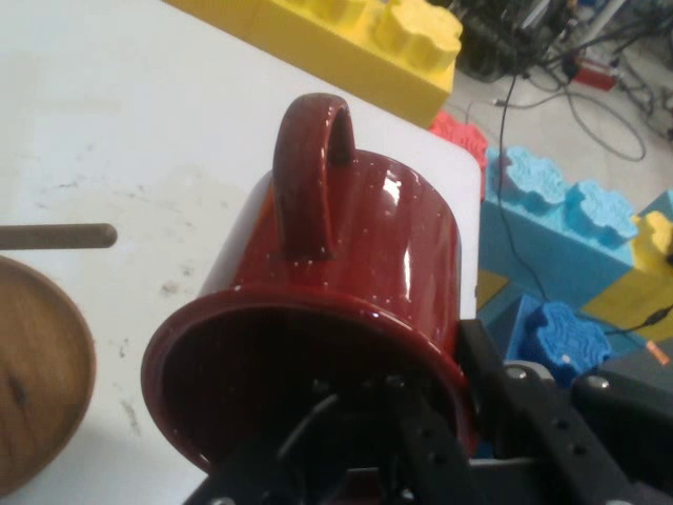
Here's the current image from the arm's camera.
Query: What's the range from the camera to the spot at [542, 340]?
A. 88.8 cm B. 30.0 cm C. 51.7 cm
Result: A. 88.8 cm
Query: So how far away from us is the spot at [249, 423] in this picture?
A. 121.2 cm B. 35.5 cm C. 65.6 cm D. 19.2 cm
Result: D. 19.2 cm
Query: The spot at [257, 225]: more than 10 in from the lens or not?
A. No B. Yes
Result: A. No
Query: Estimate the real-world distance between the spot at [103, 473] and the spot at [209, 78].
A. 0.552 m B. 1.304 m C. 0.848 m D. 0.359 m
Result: D. 0.359 m
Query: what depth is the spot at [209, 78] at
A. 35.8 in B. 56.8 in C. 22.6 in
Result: C. 22.6 in
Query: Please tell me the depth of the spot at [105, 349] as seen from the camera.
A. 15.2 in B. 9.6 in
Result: A. 15.2 in
